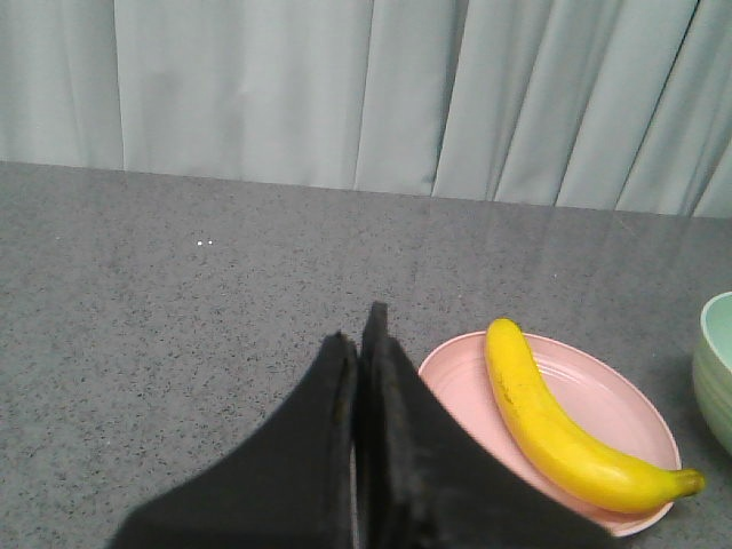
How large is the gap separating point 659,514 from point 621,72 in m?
0.574

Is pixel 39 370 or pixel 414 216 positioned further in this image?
pixel 414 216

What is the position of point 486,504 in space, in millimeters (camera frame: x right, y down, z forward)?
(13, 28, 62)

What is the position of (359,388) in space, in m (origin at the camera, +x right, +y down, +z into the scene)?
(-0.001, 0.029, 0.115)

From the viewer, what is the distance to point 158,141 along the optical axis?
75.7 cm

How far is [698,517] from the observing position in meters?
0.400

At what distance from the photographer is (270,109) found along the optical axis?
74.4 centimetres

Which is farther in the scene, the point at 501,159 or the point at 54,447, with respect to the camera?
the point at 501,159

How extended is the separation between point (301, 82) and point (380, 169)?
0.161m

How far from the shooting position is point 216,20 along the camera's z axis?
0.682 meters

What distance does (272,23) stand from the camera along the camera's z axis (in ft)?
2.262

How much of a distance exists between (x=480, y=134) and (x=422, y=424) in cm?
73.2

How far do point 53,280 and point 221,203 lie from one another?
23.3 centimetres

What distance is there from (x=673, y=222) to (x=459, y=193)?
1.051ft

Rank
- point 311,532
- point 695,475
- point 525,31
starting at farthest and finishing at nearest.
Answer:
point 525,31 > point 695,475 > point 311,532

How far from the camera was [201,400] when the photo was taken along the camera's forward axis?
0.439 meters

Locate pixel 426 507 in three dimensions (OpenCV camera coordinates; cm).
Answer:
(0.6, 2.8, 6.1)

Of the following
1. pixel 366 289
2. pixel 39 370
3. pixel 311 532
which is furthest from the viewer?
pixel 366 289

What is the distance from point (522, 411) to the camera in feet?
1.368

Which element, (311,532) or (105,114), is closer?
(311,532)

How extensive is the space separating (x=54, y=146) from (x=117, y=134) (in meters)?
0.087

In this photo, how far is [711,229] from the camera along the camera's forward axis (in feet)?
2.730

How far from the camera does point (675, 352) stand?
55.8 cm
